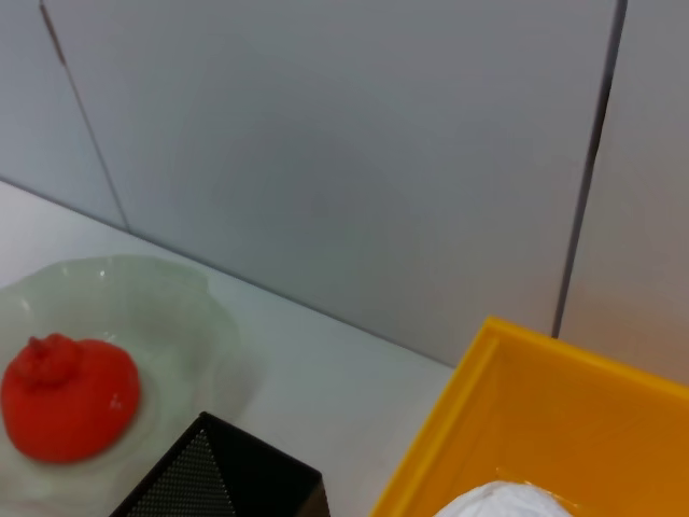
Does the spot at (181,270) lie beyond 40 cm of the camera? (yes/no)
yes
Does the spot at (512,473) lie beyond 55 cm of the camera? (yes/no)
no
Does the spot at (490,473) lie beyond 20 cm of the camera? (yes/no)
yes
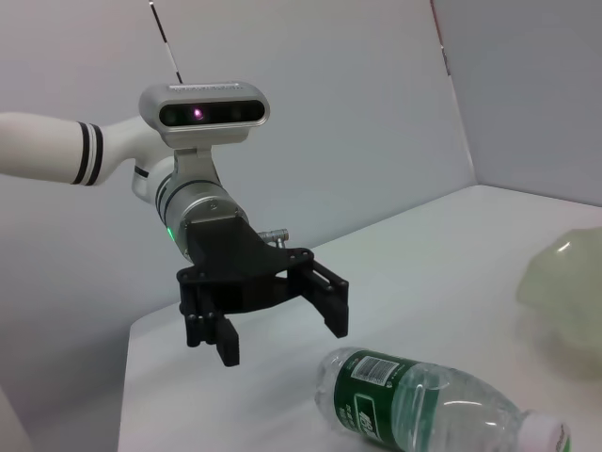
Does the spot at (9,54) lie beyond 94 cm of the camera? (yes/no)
no
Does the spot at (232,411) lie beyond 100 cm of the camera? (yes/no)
no
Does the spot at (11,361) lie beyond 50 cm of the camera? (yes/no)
yes
